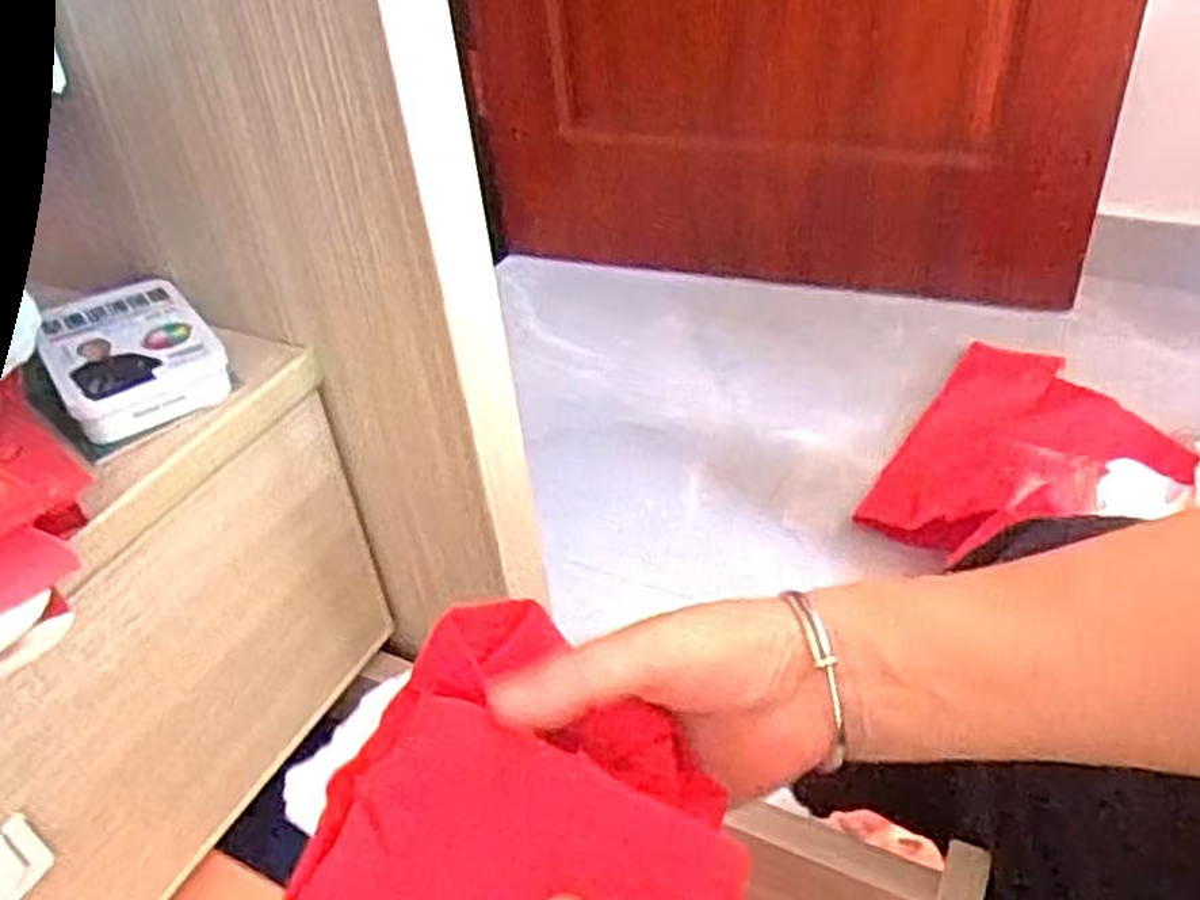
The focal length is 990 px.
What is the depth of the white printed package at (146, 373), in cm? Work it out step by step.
Edges: (55, 391), (213, 329)
True size ≈ 7.9 cm
Size in the image = √((213 − 55)² + (391 − 329)²) = 170 px
Distance from the camera = focal length × true size ÷ size in the image = 990 × 7.9 ÷ 170 = 46.0 cm
